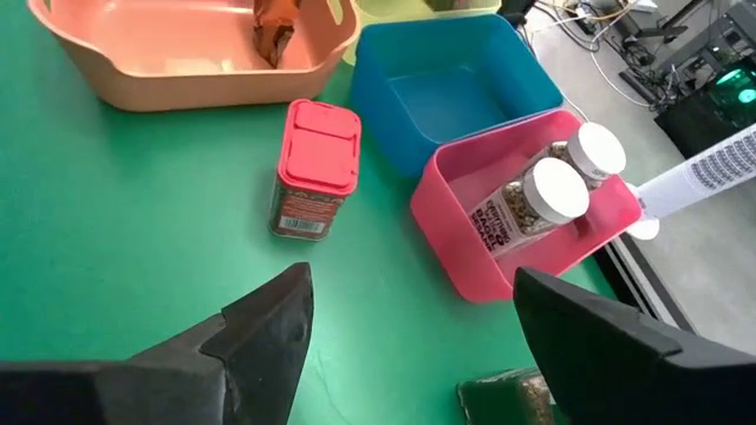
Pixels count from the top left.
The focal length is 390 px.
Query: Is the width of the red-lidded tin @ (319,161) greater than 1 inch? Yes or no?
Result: Yes.
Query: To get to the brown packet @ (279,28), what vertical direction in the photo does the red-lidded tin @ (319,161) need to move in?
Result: Up.
